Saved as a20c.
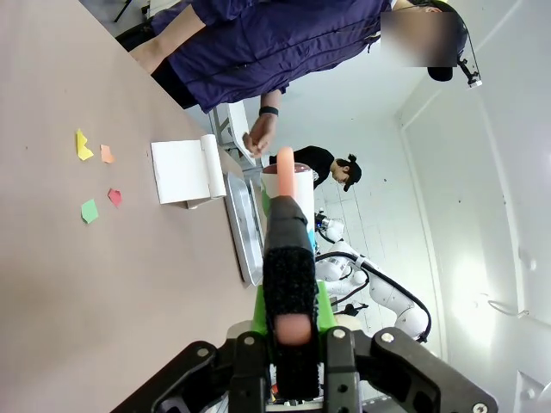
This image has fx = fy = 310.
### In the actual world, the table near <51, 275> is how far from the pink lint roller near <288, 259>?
about 0.225 meters

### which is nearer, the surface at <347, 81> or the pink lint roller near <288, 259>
the pink lint roller near <288, 259>

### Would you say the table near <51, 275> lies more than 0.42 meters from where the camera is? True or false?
false

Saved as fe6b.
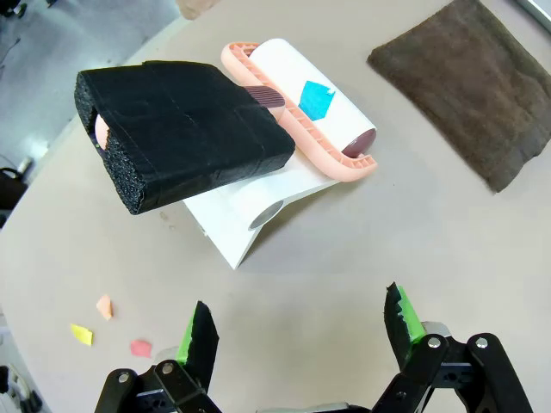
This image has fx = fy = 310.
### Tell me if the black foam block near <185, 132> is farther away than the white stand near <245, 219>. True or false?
false

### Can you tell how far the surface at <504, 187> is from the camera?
about 0.208 meters

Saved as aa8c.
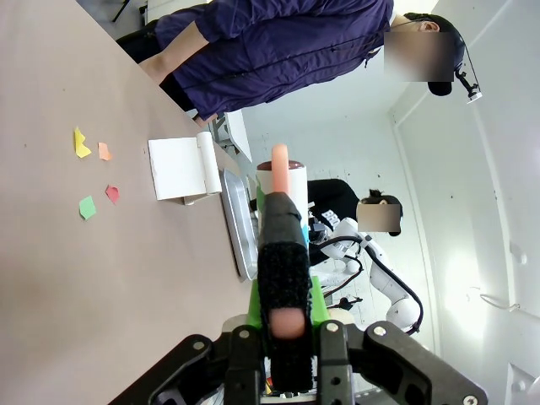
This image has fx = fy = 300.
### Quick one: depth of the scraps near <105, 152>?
about 0.331 meters

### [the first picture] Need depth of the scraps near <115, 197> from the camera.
about 0.336 meters

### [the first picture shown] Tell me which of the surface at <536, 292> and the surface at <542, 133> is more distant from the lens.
the surface at <536, 292>

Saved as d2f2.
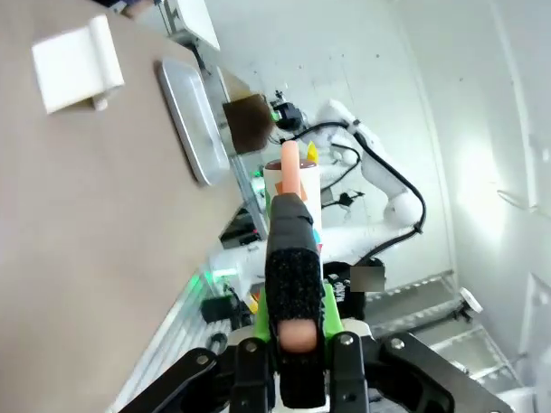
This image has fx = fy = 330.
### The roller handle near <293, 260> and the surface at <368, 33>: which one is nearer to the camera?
the roller handle near <293, 260>

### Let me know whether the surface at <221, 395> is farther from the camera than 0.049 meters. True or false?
true

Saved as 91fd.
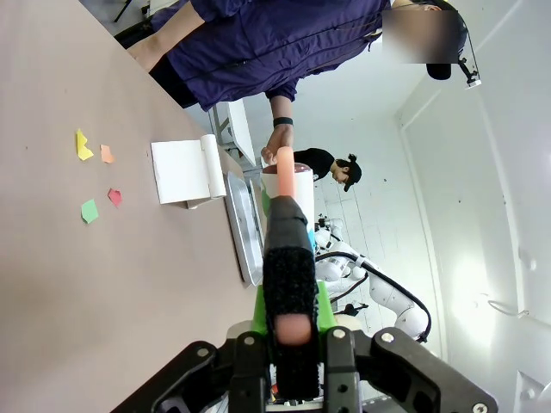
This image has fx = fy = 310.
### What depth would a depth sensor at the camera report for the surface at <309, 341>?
about 0.103 meters

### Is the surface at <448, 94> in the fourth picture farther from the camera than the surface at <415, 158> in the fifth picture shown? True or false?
false

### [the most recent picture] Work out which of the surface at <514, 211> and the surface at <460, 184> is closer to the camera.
the surface at <514, 211>

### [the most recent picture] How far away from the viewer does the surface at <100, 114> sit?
about 0.321 meters

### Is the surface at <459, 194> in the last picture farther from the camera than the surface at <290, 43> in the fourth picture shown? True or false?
false

